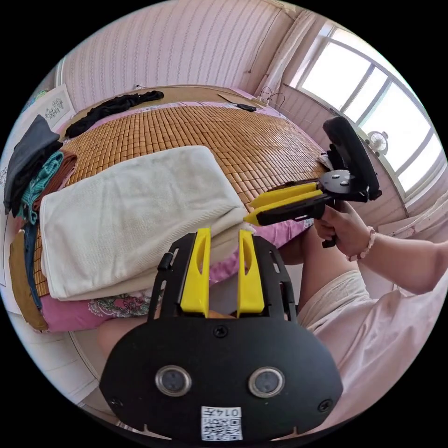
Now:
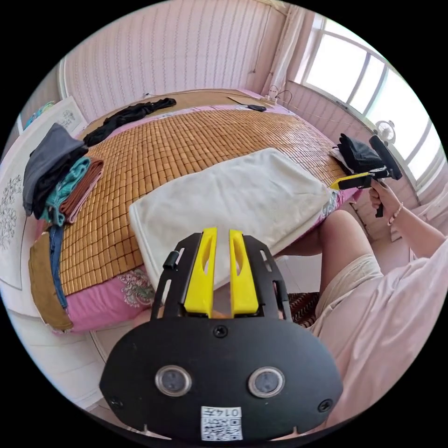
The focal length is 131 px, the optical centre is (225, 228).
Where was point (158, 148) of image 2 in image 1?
[133, 143]
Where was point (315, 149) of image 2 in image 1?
[302, 154]
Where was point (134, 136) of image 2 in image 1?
[113, 128]
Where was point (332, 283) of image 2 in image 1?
[312, 301]
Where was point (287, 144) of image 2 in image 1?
[273, 147]
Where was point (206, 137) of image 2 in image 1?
[185, 134]
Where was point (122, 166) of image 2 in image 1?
[95, 161]
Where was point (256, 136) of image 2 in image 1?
[240, 136]
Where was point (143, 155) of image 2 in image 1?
[117, 150]
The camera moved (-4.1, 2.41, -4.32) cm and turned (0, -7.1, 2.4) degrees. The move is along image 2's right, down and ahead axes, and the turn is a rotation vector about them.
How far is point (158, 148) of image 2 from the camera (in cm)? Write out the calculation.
Match in image 1: (133, 143)
Lens distortion: too large to triangulate
Depth ≈ 48.1 cm
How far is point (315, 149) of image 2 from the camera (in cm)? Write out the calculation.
Match in image 1: (302, 154)
Lens distortion: too large to triangulate
Depth ≈ 66.8 cm
